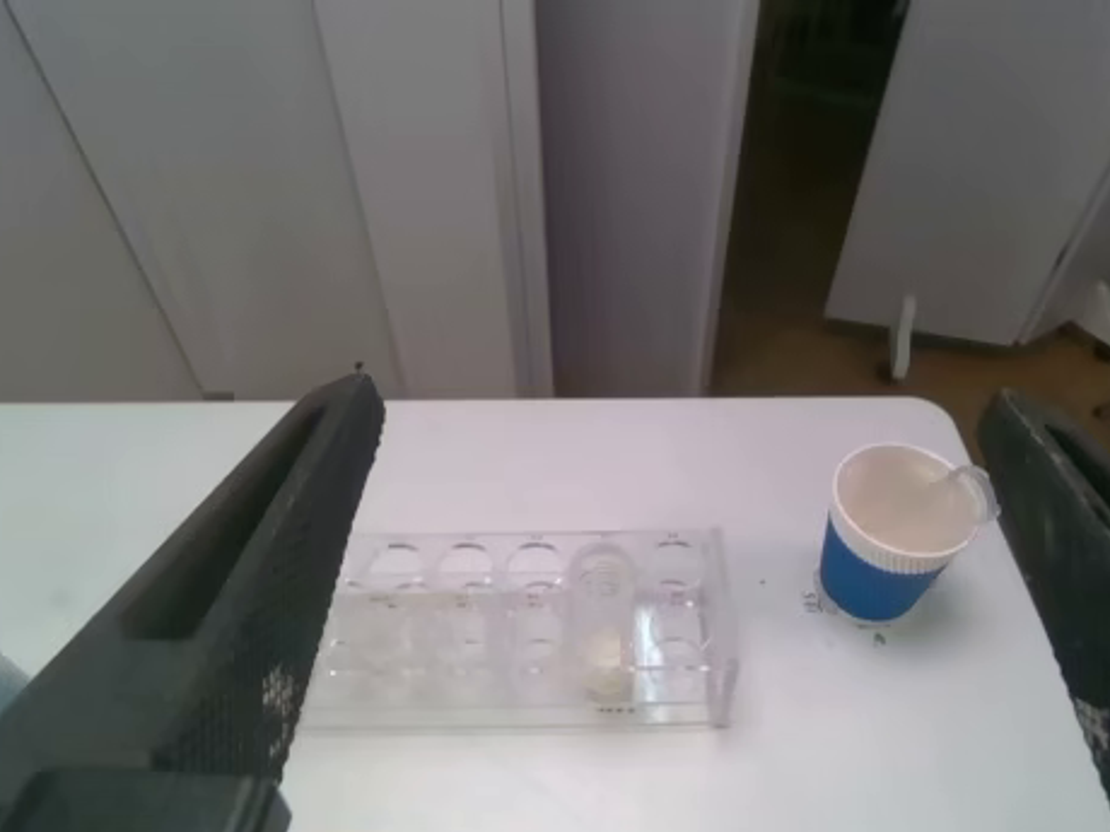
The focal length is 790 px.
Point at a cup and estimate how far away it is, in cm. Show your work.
Location: (913, 507)
Endpoints: (824, 592), (945, 460)
Span in the image = √((945 - 824)² + (592 - 460)²) = 179 px
Physical span ≈ 9.9 cm
Depth = focal length · physical span / span in the image = 790 · 9.9 / 179 = 43.7 cm
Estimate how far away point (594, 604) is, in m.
0.397
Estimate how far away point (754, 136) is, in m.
2.255
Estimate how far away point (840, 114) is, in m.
2.343
